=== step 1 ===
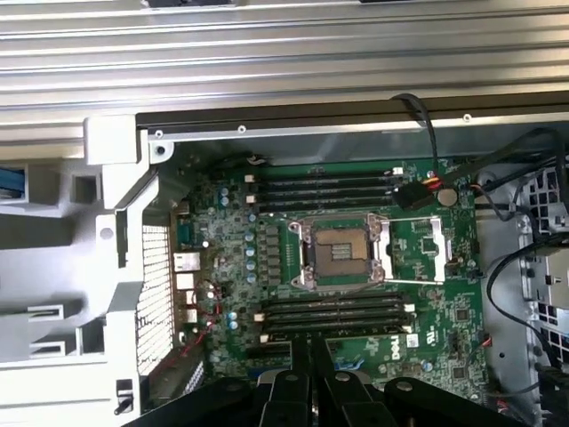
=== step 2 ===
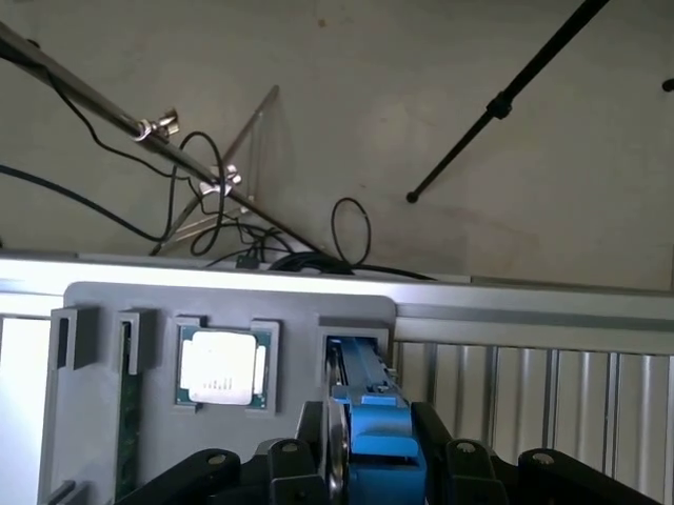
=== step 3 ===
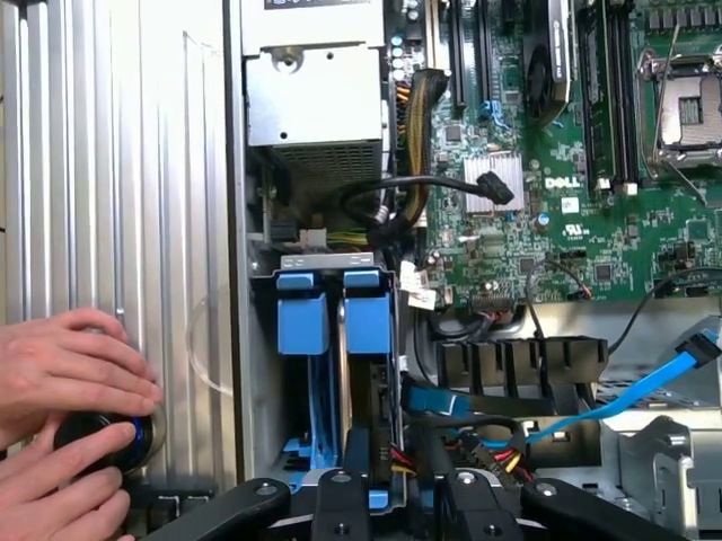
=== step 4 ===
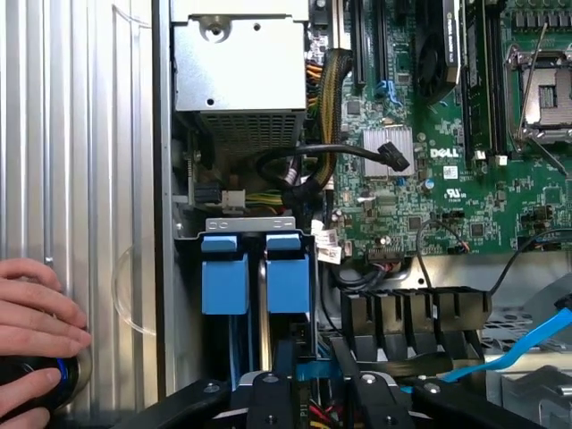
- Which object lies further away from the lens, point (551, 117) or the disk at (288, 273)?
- Point (551, 117) is the more distant one.
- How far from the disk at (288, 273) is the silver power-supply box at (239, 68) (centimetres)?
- Looks like 10 centimeters.
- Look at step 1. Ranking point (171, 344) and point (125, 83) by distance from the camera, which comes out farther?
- Point (125, 83) is the more distant one.
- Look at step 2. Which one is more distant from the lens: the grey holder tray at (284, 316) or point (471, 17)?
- That's point (471, 17).
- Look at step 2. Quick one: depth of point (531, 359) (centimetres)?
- Approximately 27 centimeters.
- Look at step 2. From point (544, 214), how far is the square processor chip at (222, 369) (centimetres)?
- Looks like 109 centimeters.
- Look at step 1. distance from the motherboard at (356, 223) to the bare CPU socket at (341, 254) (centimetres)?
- That's roughly 4 centimeters.
